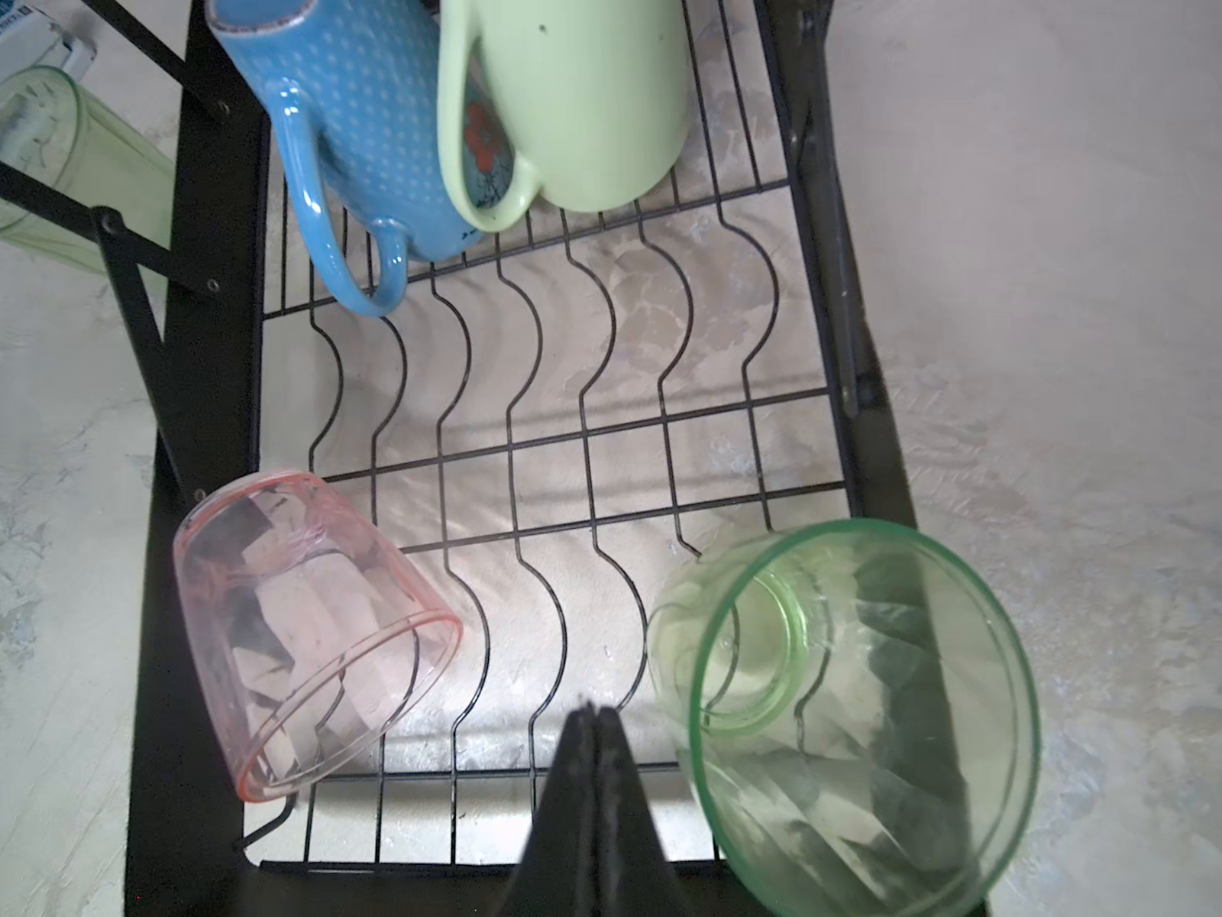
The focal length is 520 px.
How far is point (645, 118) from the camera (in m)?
0.206
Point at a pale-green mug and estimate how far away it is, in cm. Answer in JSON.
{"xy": [587, 71], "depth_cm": 18.0}
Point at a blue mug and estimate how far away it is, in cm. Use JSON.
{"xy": [337, 62], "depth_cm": 17.4}
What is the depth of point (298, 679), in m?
0.175
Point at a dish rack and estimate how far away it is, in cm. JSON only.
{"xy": [612, 390], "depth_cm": 23.6}
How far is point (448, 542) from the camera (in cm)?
24.5
